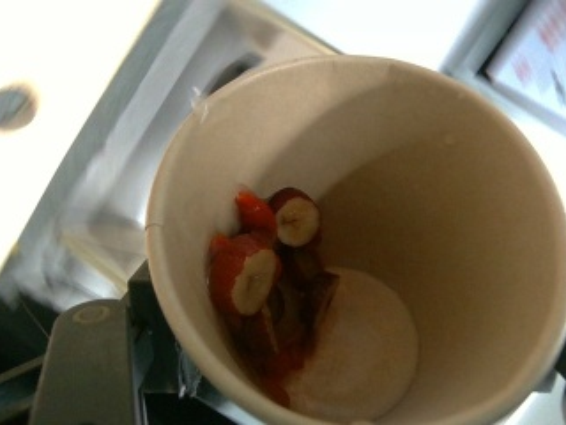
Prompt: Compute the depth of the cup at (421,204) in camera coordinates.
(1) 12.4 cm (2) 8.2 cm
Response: 1

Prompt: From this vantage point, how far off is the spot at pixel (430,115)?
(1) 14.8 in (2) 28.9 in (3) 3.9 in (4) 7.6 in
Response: 3

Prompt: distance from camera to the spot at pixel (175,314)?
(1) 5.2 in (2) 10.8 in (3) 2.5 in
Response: 3

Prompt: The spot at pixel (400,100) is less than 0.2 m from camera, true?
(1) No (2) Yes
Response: 2

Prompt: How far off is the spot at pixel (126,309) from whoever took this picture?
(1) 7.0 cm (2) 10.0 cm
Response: 1

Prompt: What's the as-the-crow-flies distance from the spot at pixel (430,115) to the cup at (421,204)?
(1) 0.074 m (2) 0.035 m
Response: 2

